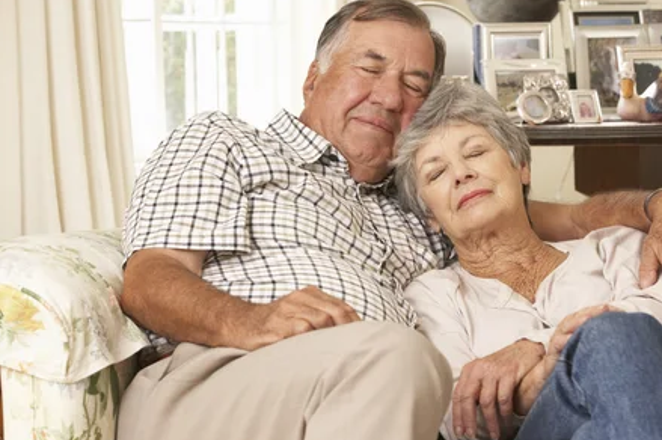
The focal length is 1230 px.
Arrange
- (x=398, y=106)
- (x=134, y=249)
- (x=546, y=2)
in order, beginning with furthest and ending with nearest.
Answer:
(x=546, y=2) > (x=398, y=106) > (x=134, y=249)

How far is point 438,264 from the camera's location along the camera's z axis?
211cm

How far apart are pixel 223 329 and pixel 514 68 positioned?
1.49 m

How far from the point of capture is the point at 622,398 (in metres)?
1.39

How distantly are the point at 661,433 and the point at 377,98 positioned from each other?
3.15 feet

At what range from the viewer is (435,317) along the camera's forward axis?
1896mm

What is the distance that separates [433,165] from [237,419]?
0.67 metres

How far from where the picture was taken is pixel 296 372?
1439 millimetres

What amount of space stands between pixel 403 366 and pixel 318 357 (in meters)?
0.12

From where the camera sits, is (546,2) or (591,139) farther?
(546,2)

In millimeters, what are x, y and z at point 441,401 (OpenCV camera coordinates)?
(125, 206, 1392)

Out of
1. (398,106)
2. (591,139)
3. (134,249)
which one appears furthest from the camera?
(591,139)

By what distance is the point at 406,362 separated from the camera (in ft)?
4.48

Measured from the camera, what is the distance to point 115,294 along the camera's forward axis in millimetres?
1752

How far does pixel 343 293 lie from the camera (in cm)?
182

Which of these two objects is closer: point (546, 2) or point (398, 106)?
point (398, 106)

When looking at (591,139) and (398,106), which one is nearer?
(398,106)

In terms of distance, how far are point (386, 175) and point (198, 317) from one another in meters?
0.64

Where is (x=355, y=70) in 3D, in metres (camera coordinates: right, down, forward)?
(0.04, -0.27, 2.18)

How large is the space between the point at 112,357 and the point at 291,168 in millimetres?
527

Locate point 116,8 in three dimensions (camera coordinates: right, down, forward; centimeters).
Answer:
(-60, -59, 345)

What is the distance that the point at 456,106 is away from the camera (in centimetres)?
202

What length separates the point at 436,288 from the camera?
1.95 metres
